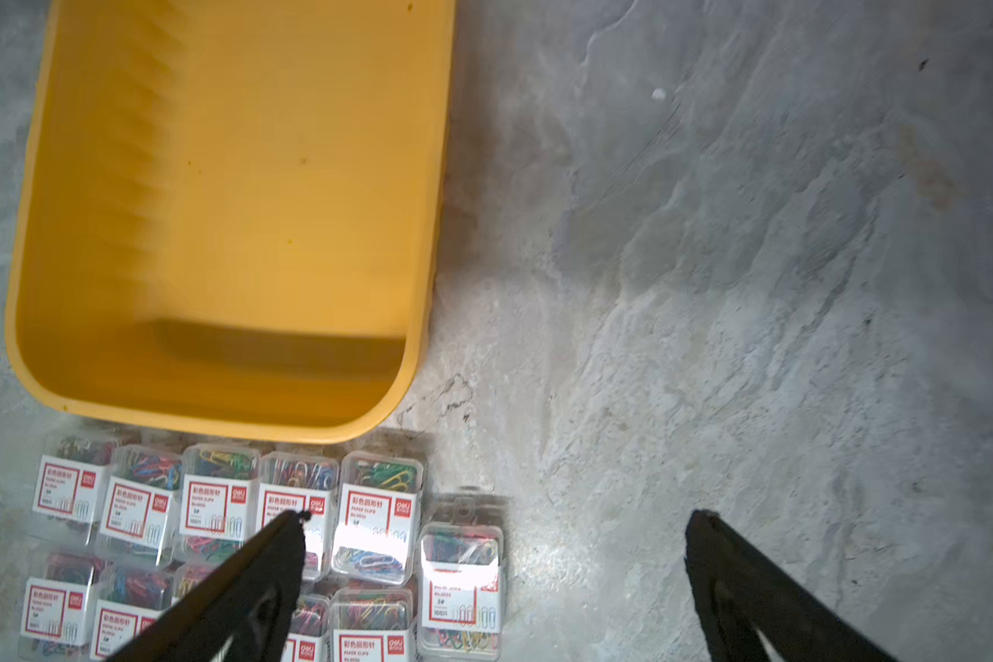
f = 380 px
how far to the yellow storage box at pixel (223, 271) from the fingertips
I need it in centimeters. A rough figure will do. Roughly 29 cm.
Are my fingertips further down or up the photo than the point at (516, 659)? Up.
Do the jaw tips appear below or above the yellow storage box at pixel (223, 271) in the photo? Below.
